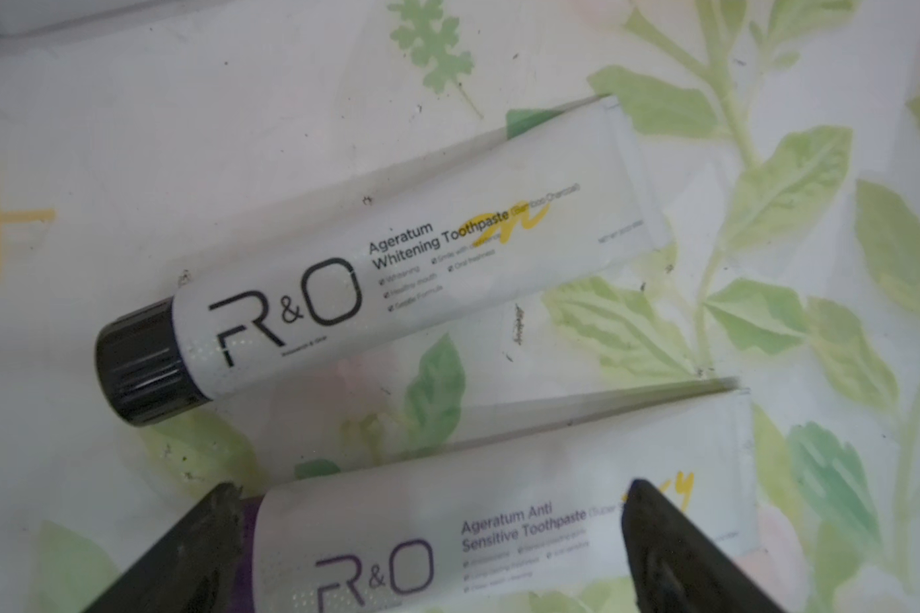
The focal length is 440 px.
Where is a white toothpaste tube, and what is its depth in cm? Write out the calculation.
Pixel: (545, 209)
Endpoints: (97, 369), (642, 169)
Size in pixels = √((642 − 97)² + (369 − 169)²) = 581 px
Real size ≈ 15.8 cm
Depth = focal length × real size / size in pixels = 440 × 15.8 / 581 = 12.0 cm
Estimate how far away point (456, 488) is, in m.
0.125
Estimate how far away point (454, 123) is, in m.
0.135
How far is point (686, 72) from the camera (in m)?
0.139
